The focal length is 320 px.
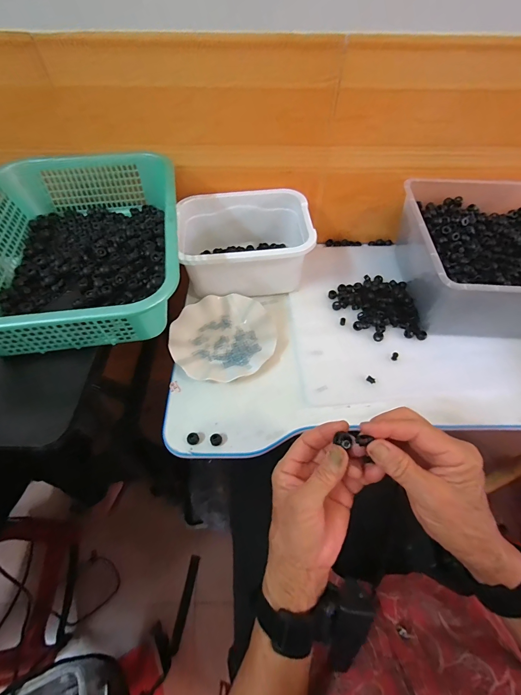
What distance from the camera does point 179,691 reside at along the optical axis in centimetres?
76.9

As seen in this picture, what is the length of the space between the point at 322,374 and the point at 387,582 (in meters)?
0.288

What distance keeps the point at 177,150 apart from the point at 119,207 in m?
0.156

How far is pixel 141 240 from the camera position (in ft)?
1.761

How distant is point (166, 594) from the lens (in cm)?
90.7

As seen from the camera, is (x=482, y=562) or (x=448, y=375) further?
(x=448, y=375)

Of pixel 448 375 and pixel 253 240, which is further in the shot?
pixel 253 240

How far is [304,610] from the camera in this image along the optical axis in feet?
0.915

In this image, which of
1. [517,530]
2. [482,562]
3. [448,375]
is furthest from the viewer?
[517,530]

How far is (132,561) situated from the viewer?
36.32 inches

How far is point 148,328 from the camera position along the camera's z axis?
44.5 cm

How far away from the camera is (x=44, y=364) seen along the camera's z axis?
1.471 ft

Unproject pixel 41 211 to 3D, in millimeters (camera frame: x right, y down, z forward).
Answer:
(-405, -250, 597)

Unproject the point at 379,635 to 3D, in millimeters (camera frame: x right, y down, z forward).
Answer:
(121, 291, 327)

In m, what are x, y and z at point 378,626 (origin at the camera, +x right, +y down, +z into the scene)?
(0.122, 0.289, 0.335)

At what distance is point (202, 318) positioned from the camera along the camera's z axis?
60.0cm

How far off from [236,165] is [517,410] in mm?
662

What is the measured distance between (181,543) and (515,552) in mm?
917

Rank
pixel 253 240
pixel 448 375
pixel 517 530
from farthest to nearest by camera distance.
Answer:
pixel 517 530 > pixel 253 240 > pixel 448 375

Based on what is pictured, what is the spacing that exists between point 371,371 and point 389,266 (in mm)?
279

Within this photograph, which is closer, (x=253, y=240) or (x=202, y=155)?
(x=202, y=155)

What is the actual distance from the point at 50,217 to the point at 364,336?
0.613 meters

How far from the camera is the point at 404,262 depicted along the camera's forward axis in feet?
2.212
